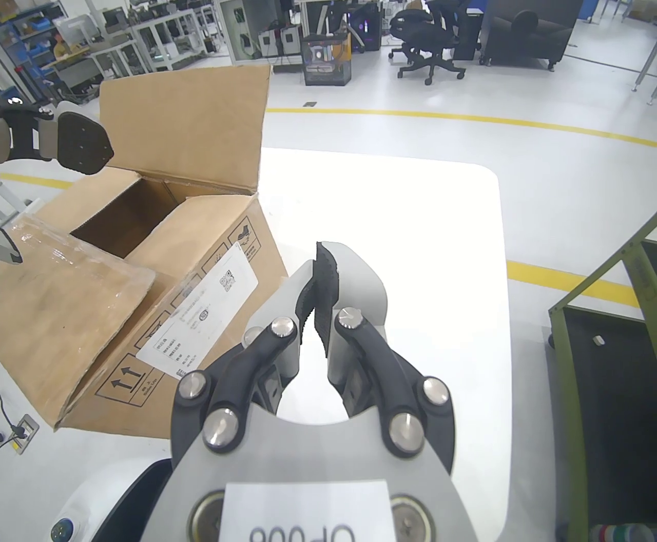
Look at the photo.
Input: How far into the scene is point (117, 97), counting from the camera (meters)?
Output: 0.301 m.
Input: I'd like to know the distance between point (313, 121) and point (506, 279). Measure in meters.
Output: 2.092 m.
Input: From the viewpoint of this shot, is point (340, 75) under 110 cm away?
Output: No.
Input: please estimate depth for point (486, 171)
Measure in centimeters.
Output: 46.5 cm.
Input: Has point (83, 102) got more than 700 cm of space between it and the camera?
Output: No.
